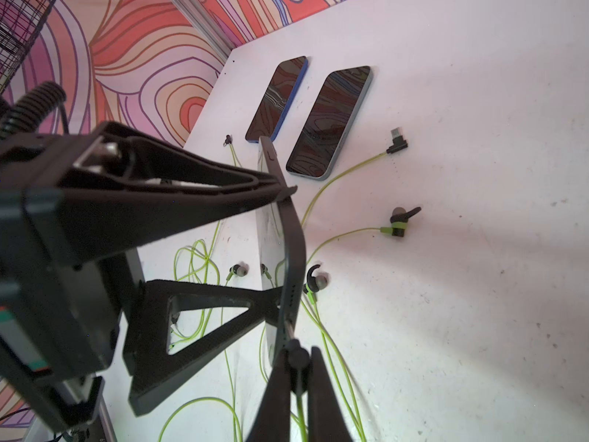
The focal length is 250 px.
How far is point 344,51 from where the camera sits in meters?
0.364

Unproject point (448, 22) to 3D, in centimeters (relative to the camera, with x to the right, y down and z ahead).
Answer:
(17.4, -20.9, 27.3)

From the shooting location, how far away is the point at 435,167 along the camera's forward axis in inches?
8.71

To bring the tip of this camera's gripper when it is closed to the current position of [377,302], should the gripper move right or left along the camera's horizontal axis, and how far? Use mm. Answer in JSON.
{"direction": "right", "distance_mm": 68}

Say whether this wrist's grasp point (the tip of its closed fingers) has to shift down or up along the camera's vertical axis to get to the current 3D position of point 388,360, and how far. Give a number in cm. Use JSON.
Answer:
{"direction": "down", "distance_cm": 5.0}

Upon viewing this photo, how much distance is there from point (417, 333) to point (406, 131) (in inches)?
7.17

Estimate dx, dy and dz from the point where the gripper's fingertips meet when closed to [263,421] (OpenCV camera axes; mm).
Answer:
(-11, -3, -32)

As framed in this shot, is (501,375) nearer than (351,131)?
Yes

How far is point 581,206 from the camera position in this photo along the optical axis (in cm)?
15.5

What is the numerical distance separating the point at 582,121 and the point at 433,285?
0.151m

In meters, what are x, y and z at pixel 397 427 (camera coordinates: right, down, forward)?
(0.072, 0.135, 0.171)

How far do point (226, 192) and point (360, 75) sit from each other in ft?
0.950

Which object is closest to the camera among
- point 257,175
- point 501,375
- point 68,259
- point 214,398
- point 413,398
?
point 68,259

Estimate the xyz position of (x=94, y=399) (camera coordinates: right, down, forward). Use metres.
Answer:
(-0.089, 0.074, 0.113)

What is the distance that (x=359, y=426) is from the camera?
7.22 inches

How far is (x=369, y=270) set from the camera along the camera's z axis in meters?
0.223

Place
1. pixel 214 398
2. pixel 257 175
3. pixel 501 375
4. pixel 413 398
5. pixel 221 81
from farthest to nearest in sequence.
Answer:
pixel 221 81
pixel 214 398
pixel 413 398
pixel 501 375
pixel 257 175

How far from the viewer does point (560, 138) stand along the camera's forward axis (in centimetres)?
17.5

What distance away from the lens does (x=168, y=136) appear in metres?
0.619

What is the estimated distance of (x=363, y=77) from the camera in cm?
30.7

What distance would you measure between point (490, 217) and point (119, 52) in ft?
2.293

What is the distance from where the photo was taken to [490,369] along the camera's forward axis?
154mm

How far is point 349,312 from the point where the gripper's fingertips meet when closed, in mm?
135

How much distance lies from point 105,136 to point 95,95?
0.567 m

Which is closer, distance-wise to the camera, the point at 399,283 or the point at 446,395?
the point at 446,395

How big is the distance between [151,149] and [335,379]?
0.206 metres

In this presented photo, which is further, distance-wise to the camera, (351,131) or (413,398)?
(351,131)
